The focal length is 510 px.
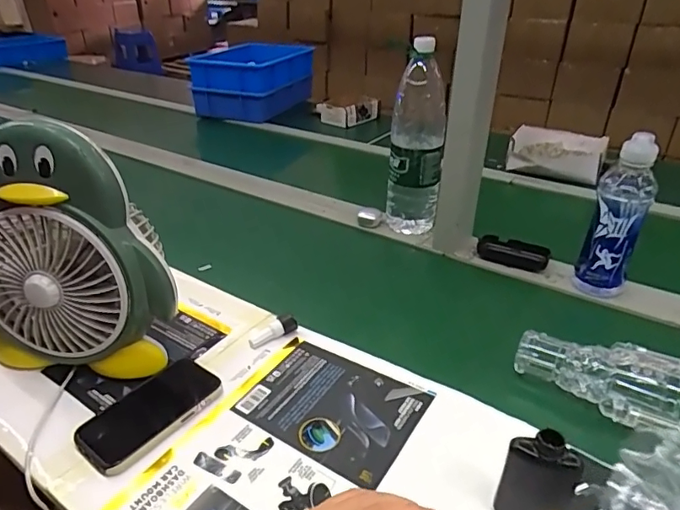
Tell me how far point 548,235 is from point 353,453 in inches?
27.45

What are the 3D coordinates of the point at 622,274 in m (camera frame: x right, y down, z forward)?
(0.404, 0.028, 0.754)

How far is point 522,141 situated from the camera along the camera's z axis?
123.1cm

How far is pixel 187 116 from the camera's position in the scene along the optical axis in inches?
69.25

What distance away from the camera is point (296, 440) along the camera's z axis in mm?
535

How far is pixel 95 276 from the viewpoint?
0.54 metres

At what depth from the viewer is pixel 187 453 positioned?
511 mm

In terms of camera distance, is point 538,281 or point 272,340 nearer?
point 272,340

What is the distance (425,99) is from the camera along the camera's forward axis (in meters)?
0.82

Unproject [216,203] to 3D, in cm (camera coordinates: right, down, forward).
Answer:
(-29.4, -12.2, 118.6)

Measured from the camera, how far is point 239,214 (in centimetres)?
117.4

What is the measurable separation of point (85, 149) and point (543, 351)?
1.821 feet

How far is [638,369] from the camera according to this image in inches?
21.91

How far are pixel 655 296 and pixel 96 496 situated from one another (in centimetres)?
77.1

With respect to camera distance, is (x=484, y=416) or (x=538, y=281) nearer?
(x=484, y=416)

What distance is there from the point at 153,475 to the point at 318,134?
46.31 inches

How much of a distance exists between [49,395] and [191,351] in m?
0.17

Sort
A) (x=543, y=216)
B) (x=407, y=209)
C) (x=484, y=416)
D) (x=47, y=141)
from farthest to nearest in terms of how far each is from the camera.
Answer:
(x=543, y=216) > (x=407, y=209) > (x=484, y=416) > (x=47, y=141)

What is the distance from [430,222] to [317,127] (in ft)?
2.36

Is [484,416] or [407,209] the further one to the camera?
[407,209]

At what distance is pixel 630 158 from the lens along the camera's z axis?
2.220 feet

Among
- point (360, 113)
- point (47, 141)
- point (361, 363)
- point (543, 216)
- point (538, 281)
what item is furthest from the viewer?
point (360, 113)

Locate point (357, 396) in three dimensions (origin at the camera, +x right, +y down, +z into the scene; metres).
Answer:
(0.019, 0.162, 0.583)
